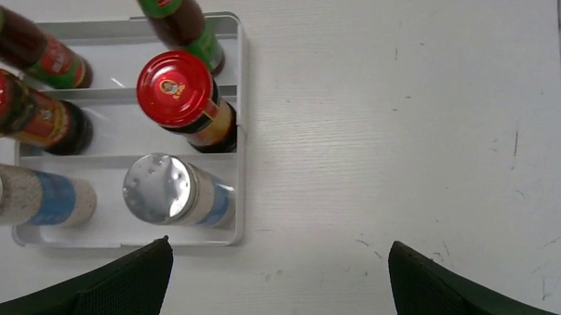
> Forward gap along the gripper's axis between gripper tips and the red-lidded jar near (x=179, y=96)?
18.5 cm along the approach axis.
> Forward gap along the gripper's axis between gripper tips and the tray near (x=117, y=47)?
36.5 cm along the approach axis.
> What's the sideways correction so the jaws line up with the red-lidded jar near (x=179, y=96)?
Probably 9.2 cm left.
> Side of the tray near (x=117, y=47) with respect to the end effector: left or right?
Left, I think.
